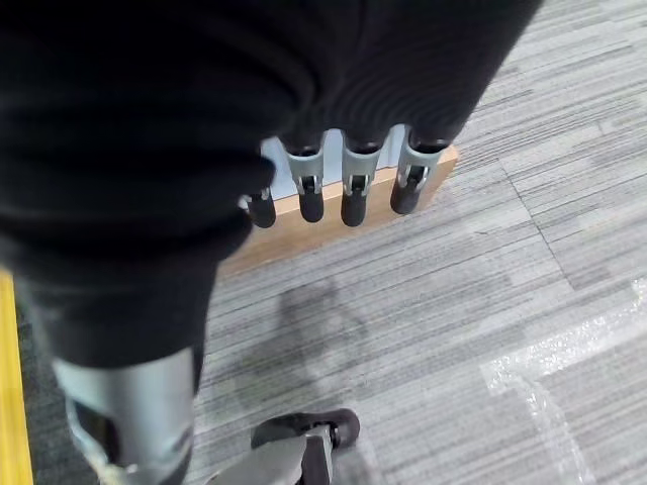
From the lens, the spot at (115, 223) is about 0.051m away.
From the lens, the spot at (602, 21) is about 0.708m away.
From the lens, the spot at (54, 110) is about 0.042m away.
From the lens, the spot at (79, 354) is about 0.061m away.
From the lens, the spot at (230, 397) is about 0.531m away.
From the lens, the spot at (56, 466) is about 0.504m away.
